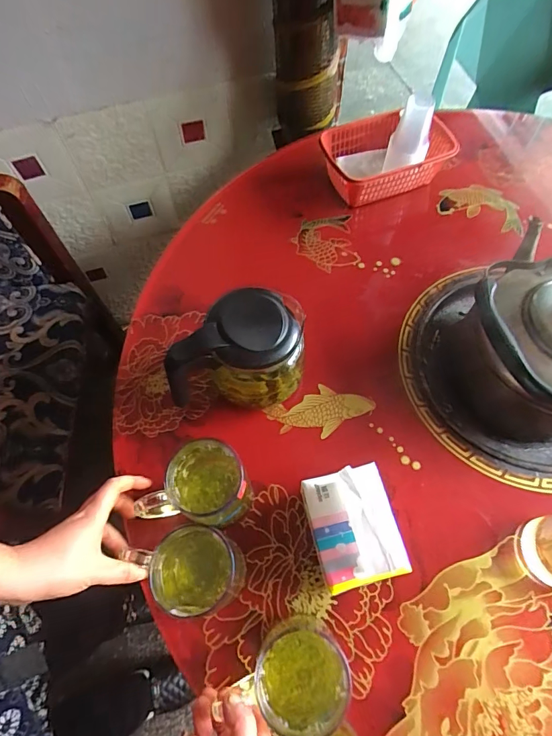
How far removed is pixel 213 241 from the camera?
0.749 metres

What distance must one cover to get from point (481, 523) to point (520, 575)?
0.217 ft

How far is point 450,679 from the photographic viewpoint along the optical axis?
0.445 m

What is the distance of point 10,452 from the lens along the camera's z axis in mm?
784

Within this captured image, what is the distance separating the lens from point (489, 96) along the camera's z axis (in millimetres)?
1516

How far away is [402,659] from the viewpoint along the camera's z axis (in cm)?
45.5

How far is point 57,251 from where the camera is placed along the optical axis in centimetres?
91.2

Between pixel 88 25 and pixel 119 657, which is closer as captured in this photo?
pixel 88 25

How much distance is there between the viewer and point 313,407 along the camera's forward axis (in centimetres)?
58.8

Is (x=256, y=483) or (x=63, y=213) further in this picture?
(x=63, y=213)

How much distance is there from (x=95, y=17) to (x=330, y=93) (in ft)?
1.547

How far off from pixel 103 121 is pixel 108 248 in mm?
368

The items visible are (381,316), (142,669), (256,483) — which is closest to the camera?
(256,483)

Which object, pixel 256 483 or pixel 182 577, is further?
pixel 256 483

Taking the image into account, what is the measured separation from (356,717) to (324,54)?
108.6cm

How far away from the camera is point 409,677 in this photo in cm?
44.8

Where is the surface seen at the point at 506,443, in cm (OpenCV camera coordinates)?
(33.3, 10.9, 60.4)

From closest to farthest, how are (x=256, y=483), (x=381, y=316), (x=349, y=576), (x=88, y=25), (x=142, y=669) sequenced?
1. (x=349, y=576)
2. (x=256, y=483)
3. (x=381, y=316)
4. (x=88, y=25)
5. (x=142, y=669)

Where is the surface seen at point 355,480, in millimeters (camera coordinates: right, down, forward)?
(85, 120, 446)

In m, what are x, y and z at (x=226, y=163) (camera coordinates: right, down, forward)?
(-0.122, -0.504, 1.029)

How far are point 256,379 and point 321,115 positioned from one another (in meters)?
0.753

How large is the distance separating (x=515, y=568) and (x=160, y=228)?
1.048m

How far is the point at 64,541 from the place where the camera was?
376mm
